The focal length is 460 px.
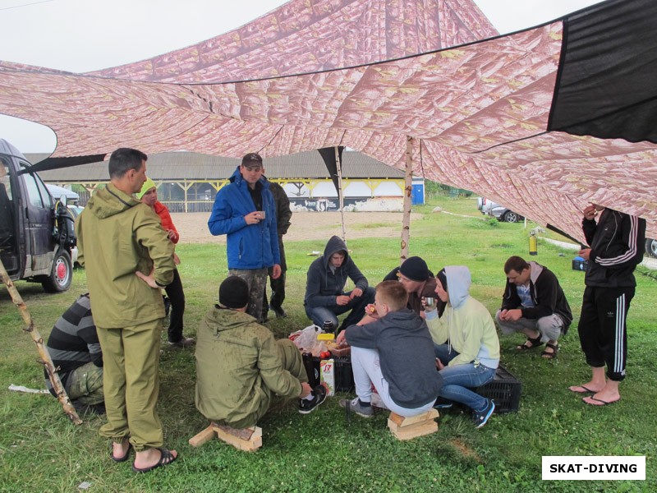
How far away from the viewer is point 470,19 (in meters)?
3.50

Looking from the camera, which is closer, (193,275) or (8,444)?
(8,444)

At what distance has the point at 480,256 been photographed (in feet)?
37.6

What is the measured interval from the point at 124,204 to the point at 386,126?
177 cm

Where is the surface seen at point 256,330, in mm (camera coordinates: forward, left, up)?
(2809, 443, -519)

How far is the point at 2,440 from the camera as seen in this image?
9.73 feet

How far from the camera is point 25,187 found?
21.7ft

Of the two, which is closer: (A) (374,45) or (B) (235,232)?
(A) (374,45)

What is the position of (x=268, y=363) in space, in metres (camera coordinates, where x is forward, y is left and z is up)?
(2.77, 0.36, -0.71)

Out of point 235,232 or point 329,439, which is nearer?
point 329,439

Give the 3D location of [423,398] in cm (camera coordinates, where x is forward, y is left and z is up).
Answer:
(281, -58, -94)

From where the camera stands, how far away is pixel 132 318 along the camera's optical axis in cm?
250

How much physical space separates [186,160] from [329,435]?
98.2ft

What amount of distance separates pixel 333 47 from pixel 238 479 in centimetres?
259

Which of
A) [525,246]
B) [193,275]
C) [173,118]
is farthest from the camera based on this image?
[525,246]

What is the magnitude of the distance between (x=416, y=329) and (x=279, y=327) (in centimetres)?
271

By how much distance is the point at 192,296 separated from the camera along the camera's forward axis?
23.4ft

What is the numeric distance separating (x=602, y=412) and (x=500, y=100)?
243cm

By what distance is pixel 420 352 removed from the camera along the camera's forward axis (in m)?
2.84

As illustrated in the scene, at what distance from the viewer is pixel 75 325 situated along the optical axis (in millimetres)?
2979

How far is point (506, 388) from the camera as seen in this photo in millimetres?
3268

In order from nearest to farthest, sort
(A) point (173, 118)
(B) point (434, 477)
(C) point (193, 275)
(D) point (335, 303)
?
(B) point (434, 477)
(A) point (173, 118)
(D) point (335, 303)
(C) point (193, 275)

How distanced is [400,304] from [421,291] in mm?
936
